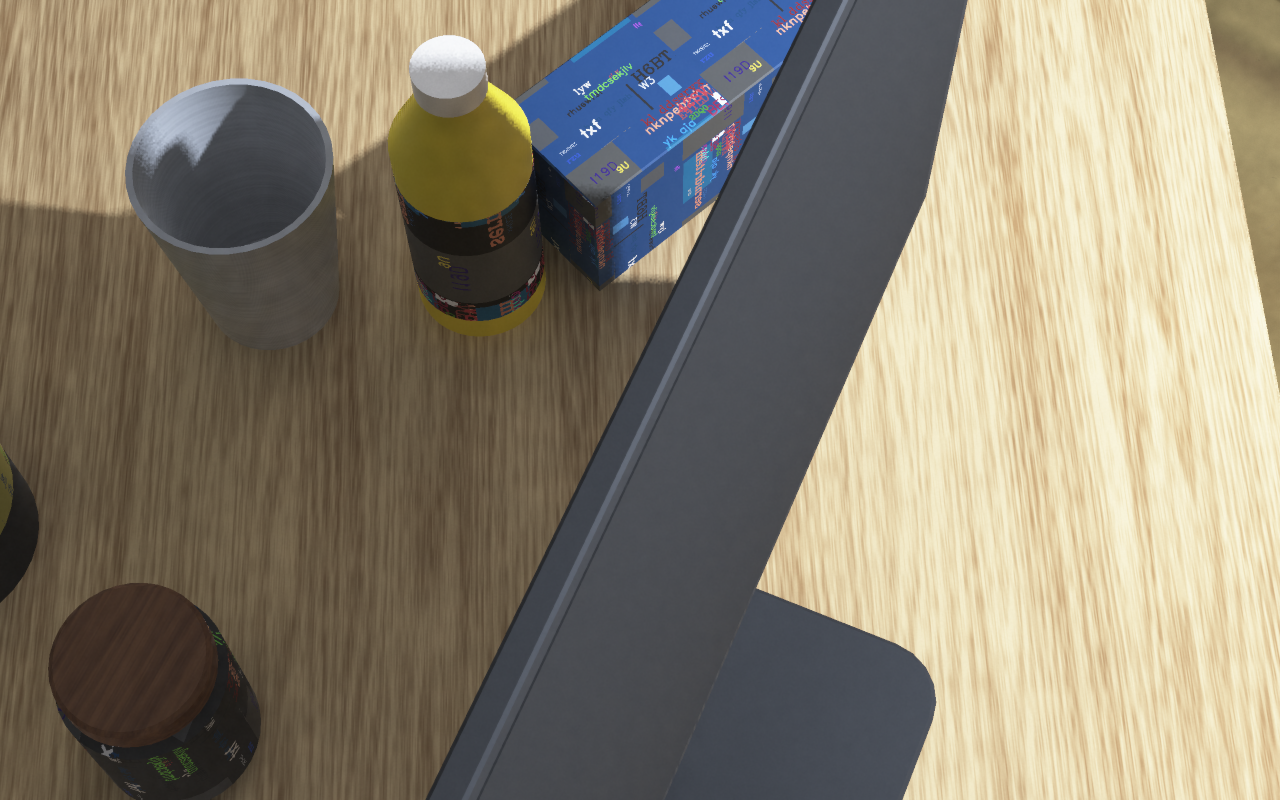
Distance of the jar near [154, 693] from camera < 0.37 m?
no
How far into the scene is the cup near [243, 194], counting from the camera?
0.935 m
Does pixel [239, 751] sit beyond the 1 m mark from the camera?
no
